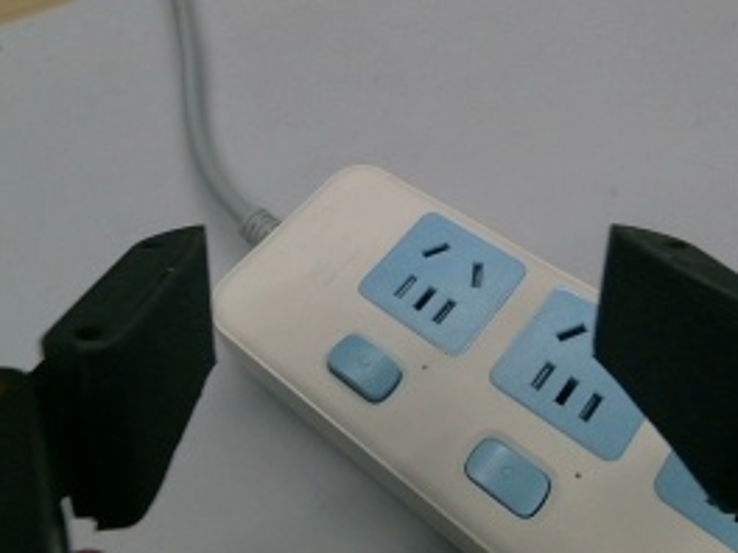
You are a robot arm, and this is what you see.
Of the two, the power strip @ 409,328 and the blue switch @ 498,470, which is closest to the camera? the blue switch
